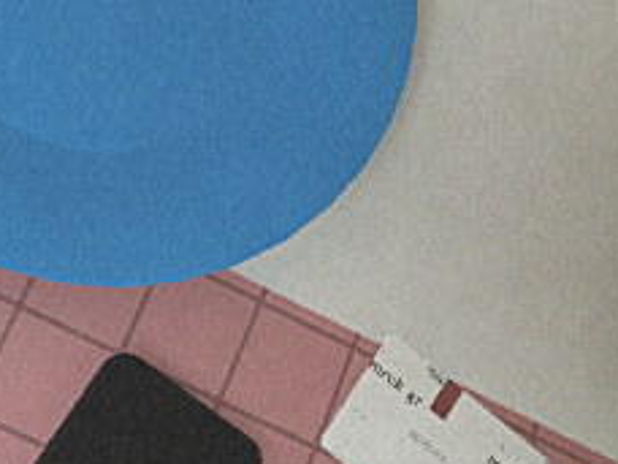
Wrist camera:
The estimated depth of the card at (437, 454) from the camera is 43.8 centimetres.
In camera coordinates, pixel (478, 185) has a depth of 46.8 centimetres.
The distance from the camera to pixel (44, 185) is 38.9 centimetres.
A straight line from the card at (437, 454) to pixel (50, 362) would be 15.8 centimetres long.
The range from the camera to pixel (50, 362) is 38.8 centimetres.
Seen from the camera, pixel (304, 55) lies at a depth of 43.8 centimetres.
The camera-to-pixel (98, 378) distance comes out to 38.6 centimetres.
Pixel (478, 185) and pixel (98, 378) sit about 18.3 centimetres from each other.
